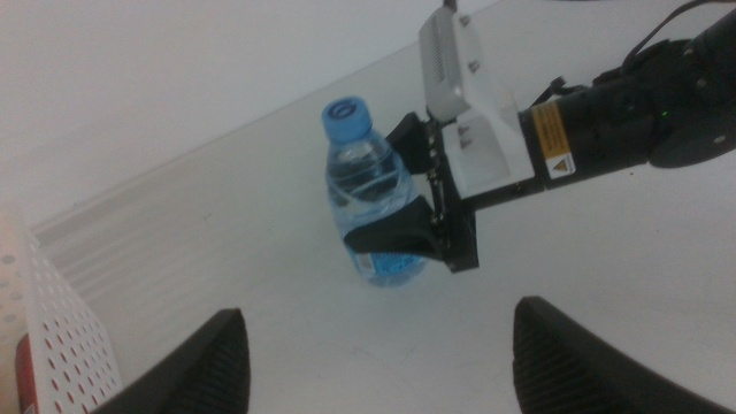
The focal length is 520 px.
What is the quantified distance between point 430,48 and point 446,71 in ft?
0.10

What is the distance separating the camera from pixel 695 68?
0.28 m

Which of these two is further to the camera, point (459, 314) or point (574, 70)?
point (574, 70)

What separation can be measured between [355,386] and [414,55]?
0.45 meters

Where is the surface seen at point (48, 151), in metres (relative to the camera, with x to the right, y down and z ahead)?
(-0.333, -0.060, 0.536)

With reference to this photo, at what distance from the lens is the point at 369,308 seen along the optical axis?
42.7cm

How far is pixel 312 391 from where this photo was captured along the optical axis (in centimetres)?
38.6

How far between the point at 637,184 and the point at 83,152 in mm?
550

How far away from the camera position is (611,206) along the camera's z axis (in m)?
0.45

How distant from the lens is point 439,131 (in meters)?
0.34

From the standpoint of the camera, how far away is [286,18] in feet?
1.92

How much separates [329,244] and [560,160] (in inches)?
9.42

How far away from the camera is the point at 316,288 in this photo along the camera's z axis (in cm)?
45.2

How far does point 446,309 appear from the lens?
1.351 ft

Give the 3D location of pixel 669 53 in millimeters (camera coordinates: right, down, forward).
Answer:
(166, -88, 293)

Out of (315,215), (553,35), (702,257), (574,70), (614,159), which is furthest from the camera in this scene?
(553,35)

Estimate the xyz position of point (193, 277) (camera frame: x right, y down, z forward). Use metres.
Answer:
(-0.168, 0.064, 0.489)

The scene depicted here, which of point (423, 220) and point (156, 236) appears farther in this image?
point (156, 236)

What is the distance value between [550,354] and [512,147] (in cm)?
22.0

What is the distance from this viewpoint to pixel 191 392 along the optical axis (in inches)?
3.28

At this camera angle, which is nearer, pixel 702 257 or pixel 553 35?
pixel 702 257

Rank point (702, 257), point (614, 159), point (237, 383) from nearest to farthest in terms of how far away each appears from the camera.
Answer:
1. point (237, 383)
2. point (614, 159)
3. point (702, 257)

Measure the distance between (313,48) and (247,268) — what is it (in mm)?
287
